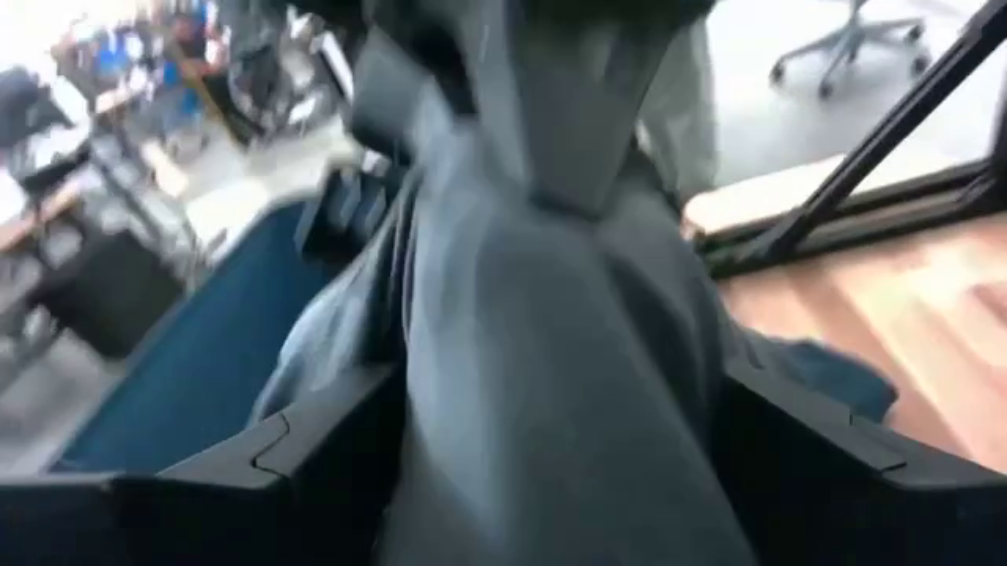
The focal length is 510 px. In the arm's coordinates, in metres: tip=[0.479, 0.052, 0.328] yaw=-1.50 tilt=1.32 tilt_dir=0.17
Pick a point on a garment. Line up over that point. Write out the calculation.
Garment: pixel (549, 346)
Spot straight below the gripper: (554, 375)
Error right in the picture ≈ 0.008 m
Error up in the picture ≈ -0.027 m (measured in the arm's xy plane; from this camera angle, the point appears above the landing spot)
Picture right, in the arm's axes = (cos(yaw), sin(yaw)) = (cos(-1.50), sin(-1.50)) = (0.071, -0.997)
Picture up, in the arm's axes = (-sin(yaw), cos(yaw)) = (0.997, 0.071)
Move = error right × picture right + error up × picture up = 0.008 × (0.071, -0.997) + (-0.027) × (0.997, 0.071) = (-0.026, -0.010) m
Target = tip + move = (0.479, 0.052) + (-0.026, -0.010) = (0.453, 0.042) m
Distance to move = √((-0.026)² + (-0.010)²) = 0.028 m
Lined up already (within 0.02 m)? 0.028 ≥ 0.02, so no
